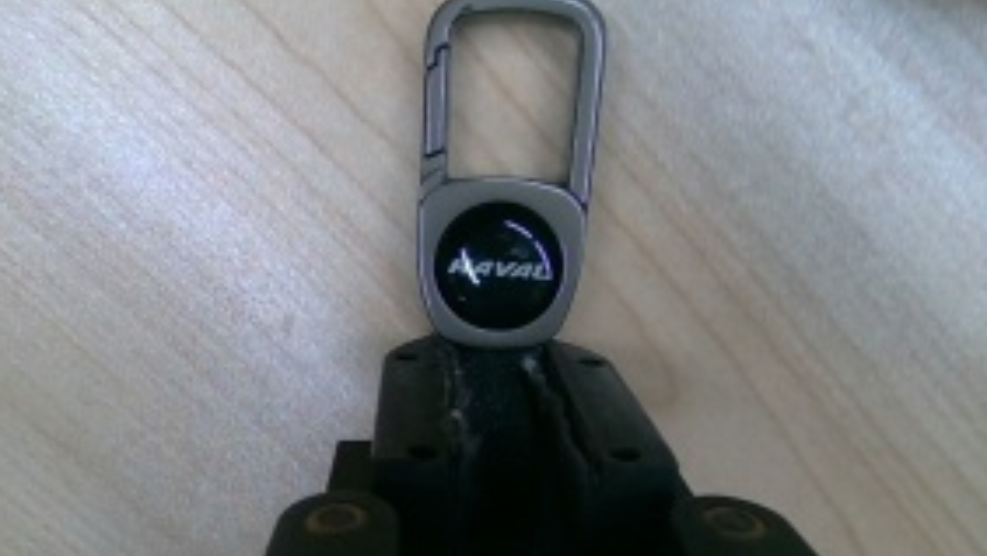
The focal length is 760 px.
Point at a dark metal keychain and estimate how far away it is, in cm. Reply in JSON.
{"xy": [498, 222], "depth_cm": 7.9}
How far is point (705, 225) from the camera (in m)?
0.099
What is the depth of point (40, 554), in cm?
11.8
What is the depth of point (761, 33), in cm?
9.2
